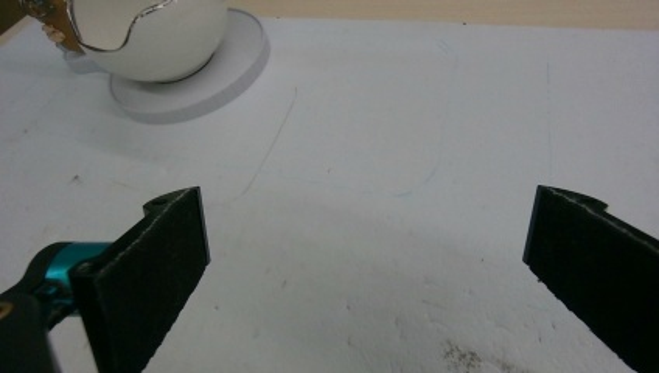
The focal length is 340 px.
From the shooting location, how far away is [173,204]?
0.258 ft

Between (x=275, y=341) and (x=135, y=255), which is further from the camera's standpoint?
(x=275, y=341)

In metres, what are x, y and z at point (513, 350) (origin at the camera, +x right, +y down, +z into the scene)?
(0.094, 0.084, 0.171)

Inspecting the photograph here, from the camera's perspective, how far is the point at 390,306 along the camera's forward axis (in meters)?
0.193

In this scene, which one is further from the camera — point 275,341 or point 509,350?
point 275,341

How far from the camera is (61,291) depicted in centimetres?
6.6

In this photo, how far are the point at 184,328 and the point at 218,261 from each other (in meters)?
0.044

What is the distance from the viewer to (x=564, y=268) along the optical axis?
81 mm

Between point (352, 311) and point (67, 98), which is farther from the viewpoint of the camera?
point (67, 98)

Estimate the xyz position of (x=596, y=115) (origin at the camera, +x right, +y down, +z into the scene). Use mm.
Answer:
(189, -50, 237)

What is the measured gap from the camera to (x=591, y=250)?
7.4 cm

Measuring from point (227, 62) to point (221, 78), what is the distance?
2.2 centimetres

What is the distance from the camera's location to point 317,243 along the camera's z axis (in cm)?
22.2

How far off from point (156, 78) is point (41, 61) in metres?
0.244

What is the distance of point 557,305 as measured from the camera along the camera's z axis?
0.179 m

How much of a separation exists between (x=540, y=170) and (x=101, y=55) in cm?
33.9

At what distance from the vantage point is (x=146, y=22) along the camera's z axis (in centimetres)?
25.1

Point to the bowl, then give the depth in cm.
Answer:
(146, 34), 25.7 cm
